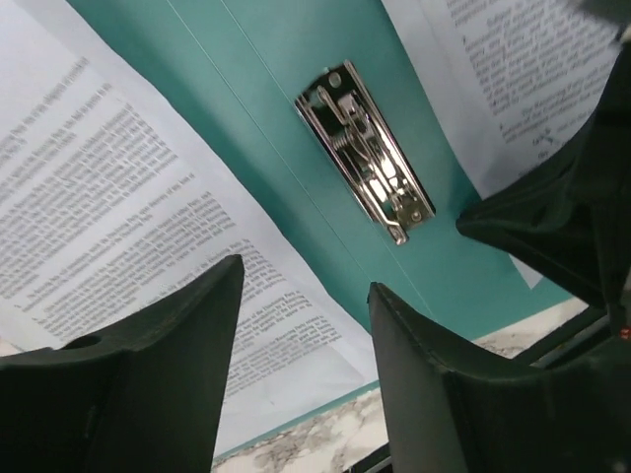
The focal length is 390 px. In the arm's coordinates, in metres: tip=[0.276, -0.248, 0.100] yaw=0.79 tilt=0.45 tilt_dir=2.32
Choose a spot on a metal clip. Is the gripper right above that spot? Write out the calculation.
Metal clip: at (336, 105)
Spot straight below the gripper: (304, 214)
Offset right in the image ≈ 0.017 m
Offset up in the image ≈ 0.060 m
Image right, in the arm's axes = (cos(yaw), sin(yaw)) = (cos(0.79), sin(0.79)) = (0.704, 0.710)
Image up, in the arm's axes = (-sin(yaw), cos(yaw)) = (-0.710, 0.704)
Move = offset right × image right + offset up × image up = 0.017 × (0.704, 0.710) + 0.060 × (-0.710, 0.704) = (-0.031, 0.054) m
Target = tip + move = (0.276, -0.248) + (-0.031, 0.054) = (0.245, -0.194) m
Length of the move = √((-0.031)² + 0.054²) = 0.062 m
Lined up (within 0.02 m)? 0.062 ≥ 0.02, so no
